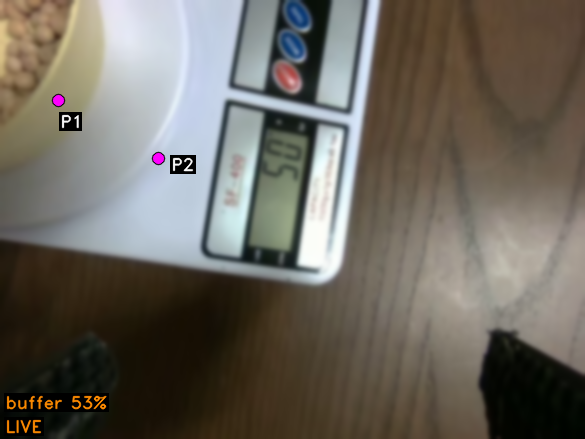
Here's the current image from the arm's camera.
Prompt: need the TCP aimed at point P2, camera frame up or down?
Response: up

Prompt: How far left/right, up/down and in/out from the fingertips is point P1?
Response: left 2.8 inches, then up 2.1 inches, then forward 1.9 inches

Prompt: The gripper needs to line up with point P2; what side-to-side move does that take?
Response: left 2.3 inches

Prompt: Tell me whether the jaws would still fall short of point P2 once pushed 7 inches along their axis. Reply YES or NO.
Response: NO

